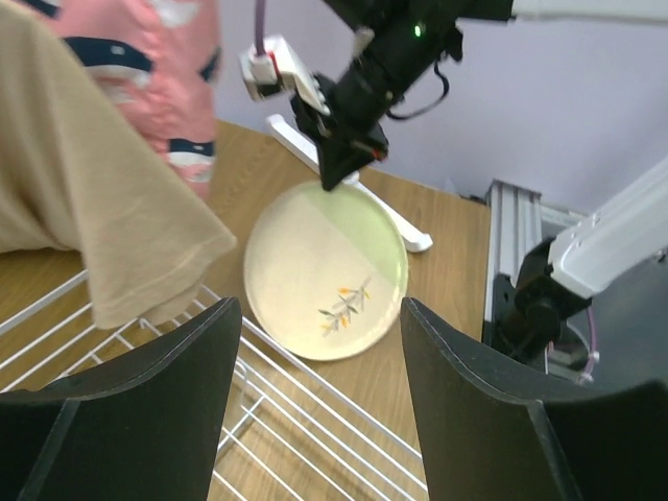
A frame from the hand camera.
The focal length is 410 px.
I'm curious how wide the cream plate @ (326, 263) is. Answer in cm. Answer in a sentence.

The estimated width of the cream plate @ (326, 263) is 19.9 cm.

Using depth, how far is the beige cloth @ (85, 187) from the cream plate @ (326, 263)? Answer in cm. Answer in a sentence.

The direct distance between the beige cloth @ (85, 187) and the cream plate @ (326, 263) works out to 29.3 cm.

